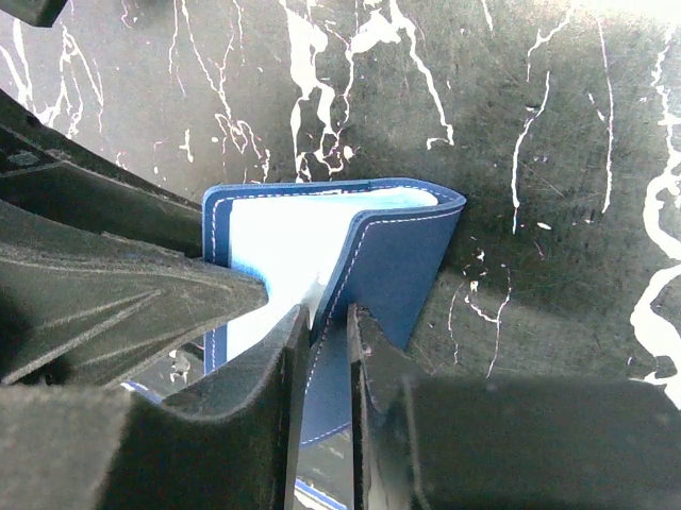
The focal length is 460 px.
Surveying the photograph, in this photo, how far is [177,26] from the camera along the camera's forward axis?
0.206m

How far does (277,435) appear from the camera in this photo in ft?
0.257

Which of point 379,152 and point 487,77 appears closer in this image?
point 487,77

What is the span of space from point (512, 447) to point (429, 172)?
150mm

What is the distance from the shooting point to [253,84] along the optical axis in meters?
0.197

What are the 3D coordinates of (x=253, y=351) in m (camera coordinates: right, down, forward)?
(-0.019, 0.021, 0.101)

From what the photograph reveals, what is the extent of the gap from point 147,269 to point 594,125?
0.461 feet

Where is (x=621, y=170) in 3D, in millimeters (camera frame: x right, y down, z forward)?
(87, -26, 140)

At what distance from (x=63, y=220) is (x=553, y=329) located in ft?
0.574

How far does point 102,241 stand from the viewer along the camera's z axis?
12.8 centimetres

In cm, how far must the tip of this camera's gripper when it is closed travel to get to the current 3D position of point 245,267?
3.4

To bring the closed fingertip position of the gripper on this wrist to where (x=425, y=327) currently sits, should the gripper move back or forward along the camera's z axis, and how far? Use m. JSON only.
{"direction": "forward", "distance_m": 0.052}

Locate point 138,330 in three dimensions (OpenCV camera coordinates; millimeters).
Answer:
(-65, 25, 149)

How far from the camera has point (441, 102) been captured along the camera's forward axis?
6.31 inches

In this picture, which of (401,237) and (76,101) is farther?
(76,101)

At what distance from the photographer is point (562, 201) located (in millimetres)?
152

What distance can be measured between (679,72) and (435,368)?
0.140 metres

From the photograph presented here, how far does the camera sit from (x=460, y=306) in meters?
0.188

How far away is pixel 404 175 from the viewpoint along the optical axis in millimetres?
178

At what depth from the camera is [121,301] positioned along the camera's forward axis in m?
0.139

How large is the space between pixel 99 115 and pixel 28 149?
0.137m

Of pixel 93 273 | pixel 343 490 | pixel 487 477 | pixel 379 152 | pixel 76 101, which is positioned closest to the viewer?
pixel 487 477

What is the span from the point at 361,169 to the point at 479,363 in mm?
96

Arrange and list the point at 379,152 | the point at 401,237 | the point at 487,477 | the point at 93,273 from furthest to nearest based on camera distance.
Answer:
1. the point at 379,152
2. the point at 401,237
3. the point at 93,273
4. the point at 487,477

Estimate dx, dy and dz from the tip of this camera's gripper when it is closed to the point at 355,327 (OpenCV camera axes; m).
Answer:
(0.008, -0.001, -0.032)

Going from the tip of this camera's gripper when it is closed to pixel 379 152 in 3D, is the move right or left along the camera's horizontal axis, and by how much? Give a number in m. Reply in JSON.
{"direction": "right", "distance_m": 0.020}

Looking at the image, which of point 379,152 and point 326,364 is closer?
point 326,364
